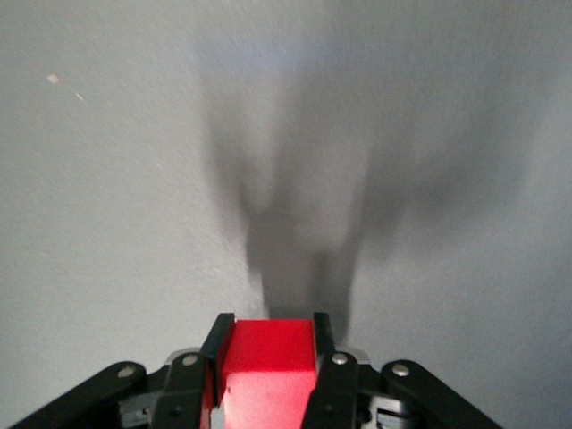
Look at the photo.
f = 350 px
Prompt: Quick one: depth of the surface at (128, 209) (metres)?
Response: 0.167 meters, roughly.

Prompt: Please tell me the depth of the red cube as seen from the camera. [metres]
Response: The red cube sits about 0.121 meters away.

